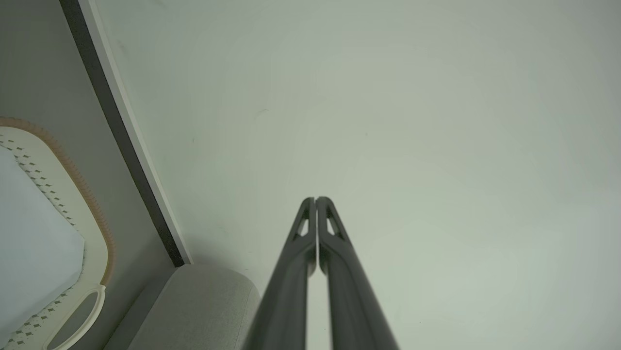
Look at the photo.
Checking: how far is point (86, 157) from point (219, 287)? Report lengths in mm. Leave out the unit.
433

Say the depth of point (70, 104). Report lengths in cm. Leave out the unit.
45.9

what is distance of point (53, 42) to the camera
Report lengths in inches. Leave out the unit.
16.3

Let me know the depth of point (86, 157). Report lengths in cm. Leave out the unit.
49.8

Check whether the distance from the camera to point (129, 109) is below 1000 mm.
Yes.

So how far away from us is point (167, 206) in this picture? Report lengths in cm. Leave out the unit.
68.1

